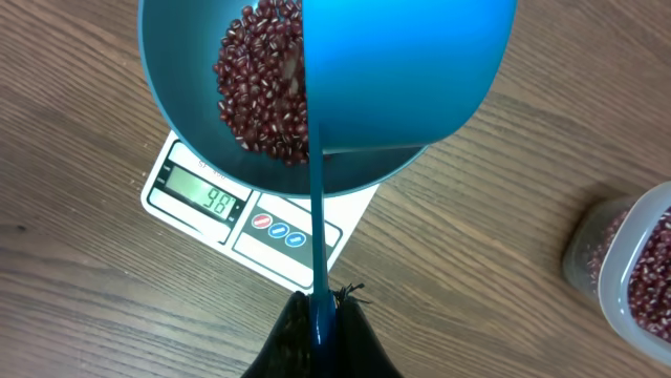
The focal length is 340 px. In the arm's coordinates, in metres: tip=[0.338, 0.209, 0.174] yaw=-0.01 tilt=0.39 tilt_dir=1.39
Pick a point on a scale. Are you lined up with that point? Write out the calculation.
Scale: pixel (253, 224)
Going straight down, the gripper lands at: (332, 312)
Error right in the image: about -0.049 m
Error up in the image: about 0.000 m
Image right, in the arm's axes = (cos(yaw), sin(yaw)) = (cos(-0.01), sin(-0.01)) = (1.000, -0.010)
Image up, in the arm's axes = (-sin(yaw), cos(yaw)) = (0.010, 1.000)
Move = error right * image right + error up * image up = -0.049 * (1.000, -0.010) + 0.000 * (0.010, 1.000) = (-0.049, 0.000) m
Goal = tip + move = (0.338, 0.209) + (-0.049, 0.000) = (0.289, 0.209) m
Distance to move = sqrt((-0.049)^2 + 0.000^2) = 0.049 m
Lined up (within 0.02 m)? 0.049 >= 0.02, so no
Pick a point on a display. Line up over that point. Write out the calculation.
Display: pixel (185, 184)
Going straight down, the gripper lands at: (332, 312)
Error right in the image: about -0.099 m
Error up in the image: about 0.029 m
Image right, in the arm's axes = (cos(yaw), sin(yaw)) = (cos(-0.01), sin(-0.01)) = (1.000, -0.010)
Image up, in the arm's axes = (-sin(yaw), cos(yaw)) = (0.010, 1.000)
Move = error right * image right + error up * image up = -0.099 * (1.000, -0.010) + 0.029 * (0.010, 1.000) = (-0.099, 0.030) m
Goal = tip + move = (0.338, 0.209) + (-0.099, 0.030) = (0.239, 0.239) m
Distance to move = sqrt((-0.099)^2 + 0.030^2) = 0.103 m
Lined up already (within 0.02 m)? 0.103 >= 0.02, so no
